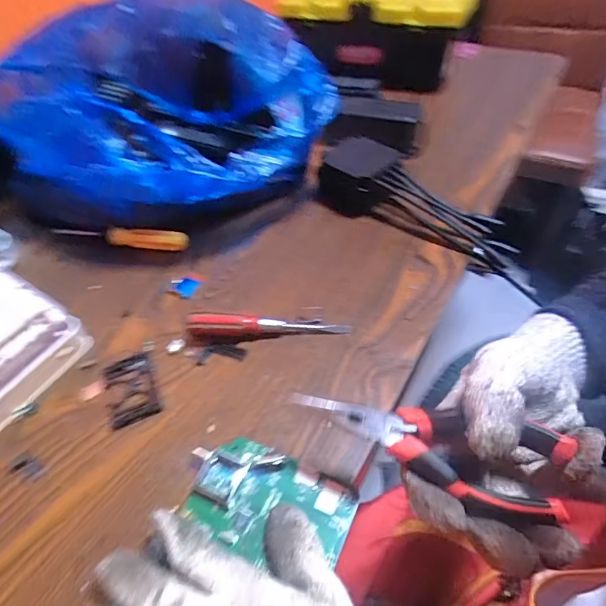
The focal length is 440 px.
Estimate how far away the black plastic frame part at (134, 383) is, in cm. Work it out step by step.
Opposite edges: (123, 357), (138, 421)
Actual span across the line of sight ≈ 5.4 cm
Span in pixels = √((138 - 123)² + (421 - 357)²) = 66 px
Distance from the camera = focal length × actual span / span in pixels = 440 × 5.4 / 66 = 36.0 cm
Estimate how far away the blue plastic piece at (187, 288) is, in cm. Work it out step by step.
Opposite edges: (197, 279), (181, 297)
Actual span across the line of sight ≈ 2.5 cm
Span in pixels = √((197 - 181)² + (297 - 279)²) = 24 px
Distance from the camera = focal length × actual span / span in pixels = 440 × 2.5 / 24 = 45.8 cm
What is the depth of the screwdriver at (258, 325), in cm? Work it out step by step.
Opposite edges: (186, 322), (349, 327)
Actual span across the line of sight ≈ 14.4 cm
Span in pixels = √((349 - 186)² + (327 - 322)²) = 163 px
Distance from the camera = focal length × actual span / span in pixels = 440 × 14.4 / 163 = 38.9 cm
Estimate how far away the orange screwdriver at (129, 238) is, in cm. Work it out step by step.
Opposite edges: (51, 231), (189, 242)
Actual span across the line of sight ≈ 15.9 cm
Span in pixels = √((189 - 51)² + (242 - 231)²) = 138 px
Distance from the camera = focal length × actual span / span in pixels = 440 × 15.9 / 138 = 50.7 cm
